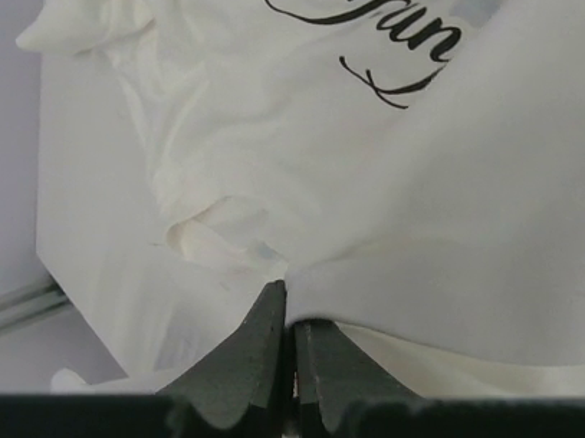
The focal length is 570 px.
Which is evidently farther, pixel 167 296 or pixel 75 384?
pixel 167 296

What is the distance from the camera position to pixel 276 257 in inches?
12.34

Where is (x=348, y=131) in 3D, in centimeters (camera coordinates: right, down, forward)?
(2.5, -3.9, 25.4)

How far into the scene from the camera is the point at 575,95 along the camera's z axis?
0.165 metres

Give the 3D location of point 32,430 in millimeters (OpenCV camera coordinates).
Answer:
(-15, 12, 33)

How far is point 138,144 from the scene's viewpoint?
1.269ft

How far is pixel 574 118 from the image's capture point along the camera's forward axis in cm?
16.7

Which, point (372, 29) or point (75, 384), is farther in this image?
point (75, 384)

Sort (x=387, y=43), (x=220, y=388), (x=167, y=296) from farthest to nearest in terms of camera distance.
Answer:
(x=167, y=296) → (x=387, y=43) → (x=220, y=388)

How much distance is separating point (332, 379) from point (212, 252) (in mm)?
280

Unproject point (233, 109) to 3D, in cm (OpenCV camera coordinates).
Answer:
(-3.1, -5.8, 30.0)

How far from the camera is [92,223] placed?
0.476m

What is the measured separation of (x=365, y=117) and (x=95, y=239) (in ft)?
1.034

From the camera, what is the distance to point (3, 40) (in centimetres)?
42.5

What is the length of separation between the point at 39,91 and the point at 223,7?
0.858ft

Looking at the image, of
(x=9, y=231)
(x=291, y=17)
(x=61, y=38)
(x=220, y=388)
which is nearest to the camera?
(x=220, y=388)

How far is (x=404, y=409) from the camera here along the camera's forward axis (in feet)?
0.110

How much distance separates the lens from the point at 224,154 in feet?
1.048

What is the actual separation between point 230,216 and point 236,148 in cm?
4.2

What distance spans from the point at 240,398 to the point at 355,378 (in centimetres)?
1.8

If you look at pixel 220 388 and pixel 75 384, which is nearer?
pixel 220 388

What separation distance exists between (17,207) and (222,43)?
13.51 inches

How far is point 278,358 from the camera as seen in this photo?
0.308ft
